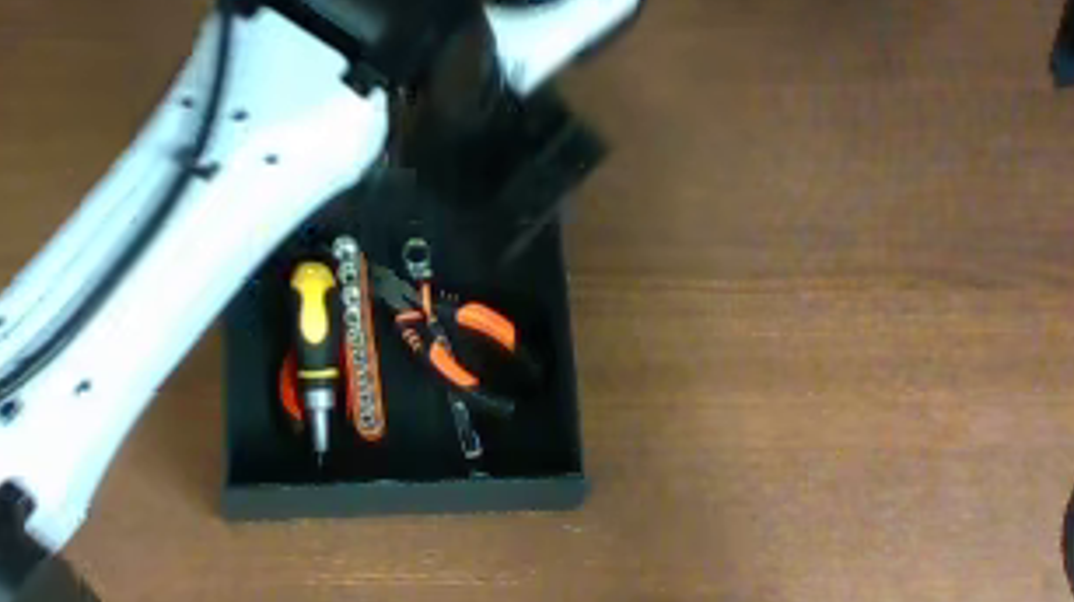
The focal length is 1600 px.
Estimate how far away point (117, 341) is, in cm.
47.6
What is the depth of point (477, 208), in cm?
68.9
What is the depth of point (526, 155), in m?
0.686
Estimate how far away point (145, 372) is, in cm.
48.9
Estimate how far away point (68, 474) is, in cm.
46.2
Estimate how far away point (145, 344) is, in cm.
47.9
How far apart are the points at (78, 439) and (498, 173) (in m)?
0.282
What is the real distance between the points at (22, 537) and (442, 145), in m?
0.285
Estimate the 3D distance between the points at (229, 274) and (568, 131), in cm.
23.0
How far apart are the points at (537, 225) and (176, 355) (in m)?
0.243
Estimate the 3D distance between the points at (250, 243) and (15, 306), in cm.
7.7
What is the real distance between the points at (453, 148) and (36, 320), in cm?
25.1
